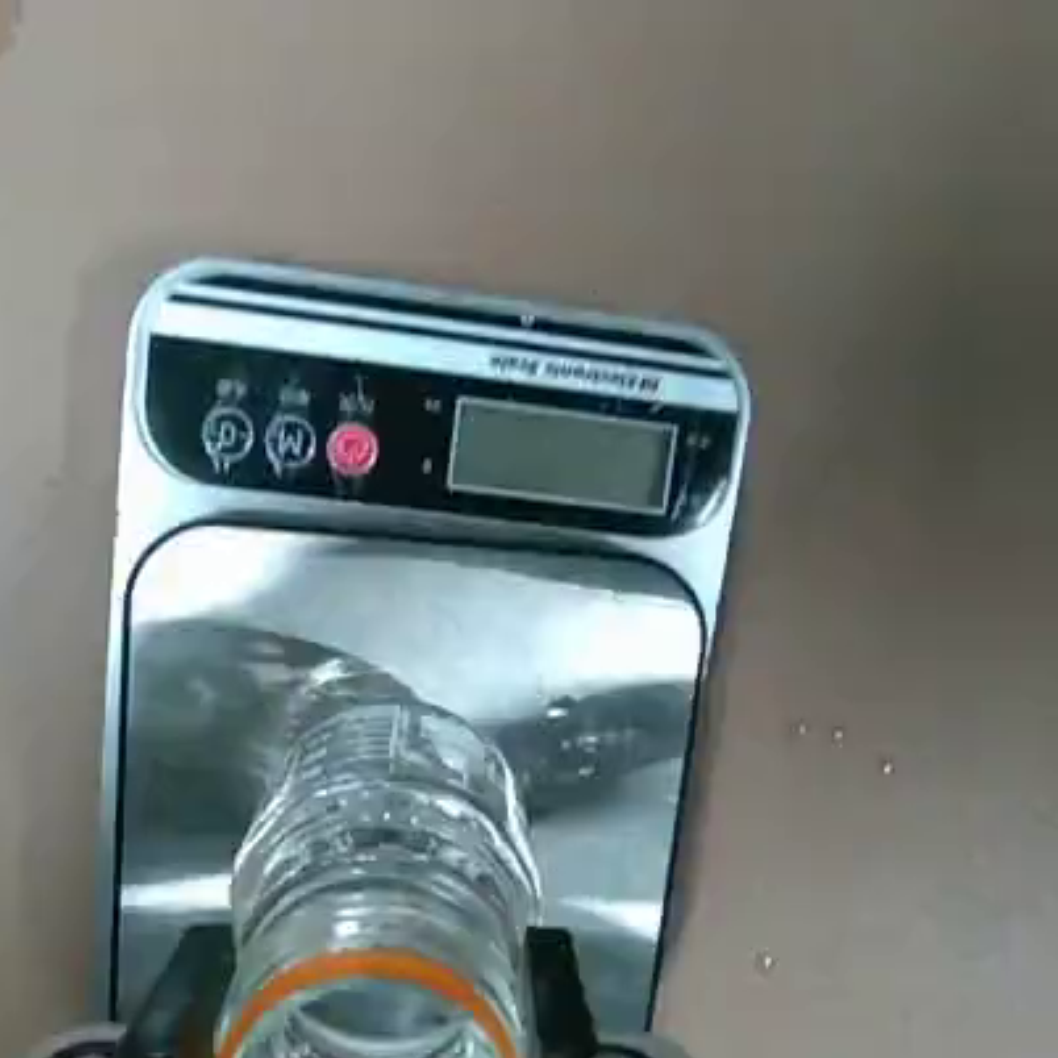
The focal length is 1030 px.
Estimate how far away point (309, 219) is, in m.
0.25
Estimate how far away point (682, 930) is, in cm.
29.8
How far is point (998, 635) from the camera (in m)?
0.29
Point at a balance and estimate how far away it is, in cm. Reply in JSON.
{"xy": [464, 498], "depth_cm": 24.4}
